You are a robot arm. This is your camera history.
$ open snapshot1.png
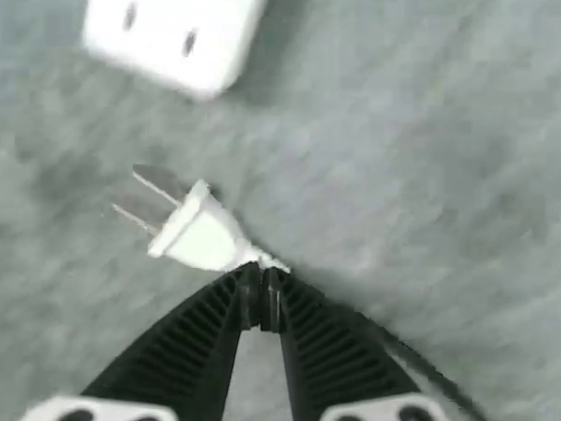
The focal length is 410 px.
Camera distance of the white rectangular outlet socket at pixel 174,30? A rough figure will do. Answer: Roughly 0.08 meters
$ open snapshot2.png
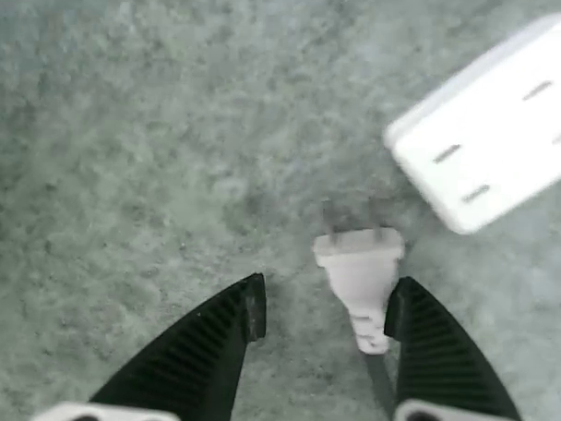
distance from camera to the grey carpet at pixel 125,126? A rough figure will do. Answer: Roughly 0.12 meters
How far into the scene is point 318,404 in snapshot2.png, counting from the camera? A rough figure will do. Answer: Roughly 0.16 meters
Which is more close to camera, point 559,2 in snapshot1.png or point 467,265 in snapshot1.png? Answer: Point 559,2 in snapshot1.png
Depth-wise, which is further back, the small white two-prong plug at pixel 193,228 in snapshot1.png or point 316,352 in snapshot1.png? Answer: The small white two-prong plug at pixel 193,228 in snapshot1.png
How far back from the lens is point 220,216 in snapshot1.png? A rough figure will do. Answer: Roughly 0.12 meters
